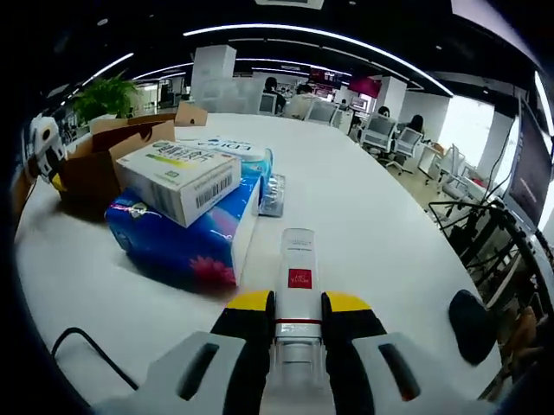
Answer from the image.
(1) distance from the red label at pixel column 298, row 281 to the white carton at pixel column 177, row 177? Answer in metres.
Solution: 0.099
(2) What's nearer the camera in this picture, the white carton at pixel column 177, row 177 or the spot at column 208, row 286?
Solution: white carton at pixel column 177, row 177
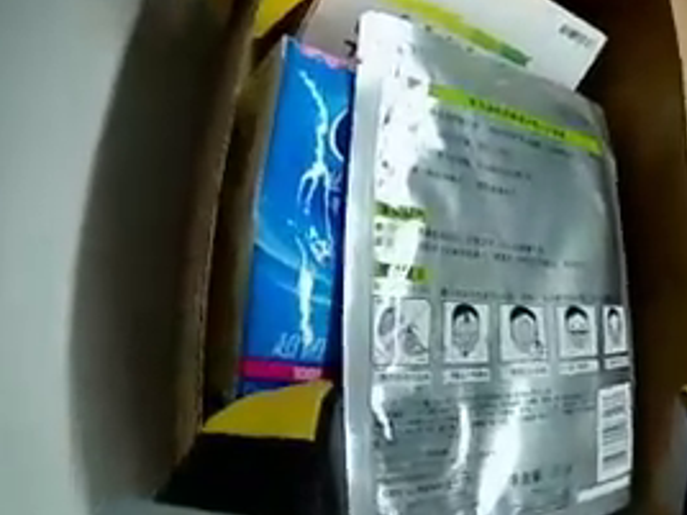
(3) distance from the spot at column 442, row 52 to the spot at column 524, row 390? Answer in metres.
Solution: 0.111
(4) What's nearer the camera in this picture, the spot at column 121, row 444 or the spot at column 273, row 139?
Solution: spot at column 273, row 139
